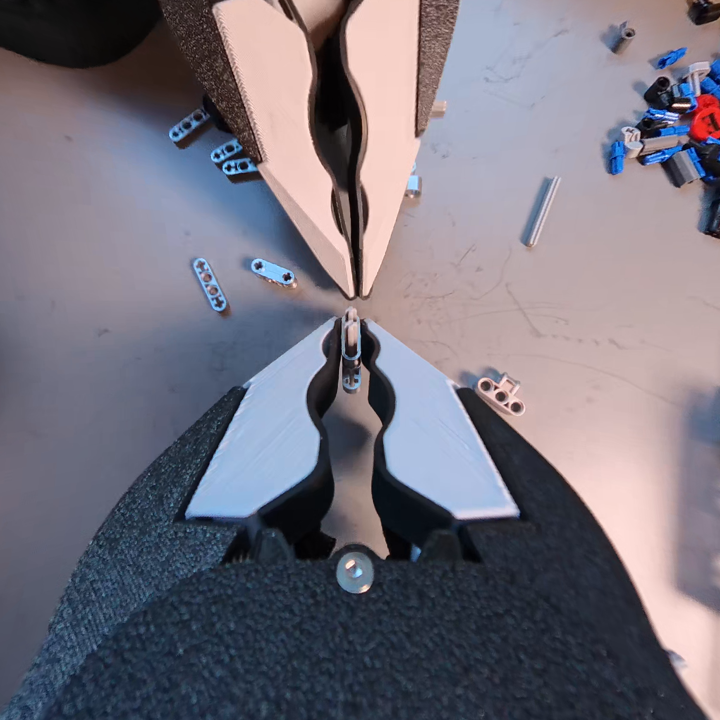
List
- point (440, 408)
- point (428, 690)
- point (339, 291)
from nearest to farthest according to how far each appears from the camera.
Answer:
point (428, 690), point (440, 408), point (339, 291)

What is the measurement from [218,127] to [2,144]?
0.13 meters

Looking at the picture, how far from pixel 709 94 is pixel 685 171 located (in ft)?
0.17

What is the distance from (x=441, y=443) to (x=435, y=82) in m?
0.12

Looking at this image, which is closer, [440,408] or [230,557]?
[230,557]

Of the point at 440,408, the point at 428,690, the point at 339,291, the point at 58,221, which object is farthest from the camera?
the point at 58,221

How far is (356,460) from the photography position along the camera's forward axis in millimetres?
158

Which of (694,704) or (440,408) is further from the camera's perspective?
(440,408)

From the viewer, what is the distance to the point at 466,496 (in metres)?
0.07

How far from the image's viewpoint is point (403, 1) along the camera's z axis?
0.341 ft

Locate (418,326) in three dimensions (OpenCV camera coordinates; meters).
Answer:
(0.029, -0.017, 0.167)

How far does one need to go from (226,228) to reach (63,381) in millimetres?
115

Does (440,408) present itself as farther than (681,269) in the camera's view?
No

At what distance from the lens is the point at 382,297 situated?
0.558 ft

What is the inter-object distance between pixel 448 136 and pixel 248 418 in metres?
0.19

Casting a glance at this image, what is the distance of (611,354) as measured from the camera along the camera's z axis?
161 mm

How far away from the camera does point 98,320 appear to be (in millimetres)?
174

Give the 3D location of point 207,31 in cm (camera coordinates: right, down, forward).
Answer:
(-4.5, -9.7, 9.7)

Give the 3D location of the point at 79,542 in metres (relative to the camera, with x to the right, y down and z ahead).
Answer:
(-0.133, 0.086, 0.156)

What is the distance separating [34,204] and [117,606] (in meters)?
0.24

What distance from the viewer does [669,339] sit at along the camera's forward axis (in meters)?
0.16

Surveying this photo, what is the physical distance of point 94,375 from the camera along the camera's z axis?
0.17m

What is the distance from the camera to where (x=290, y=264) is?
0.574ft
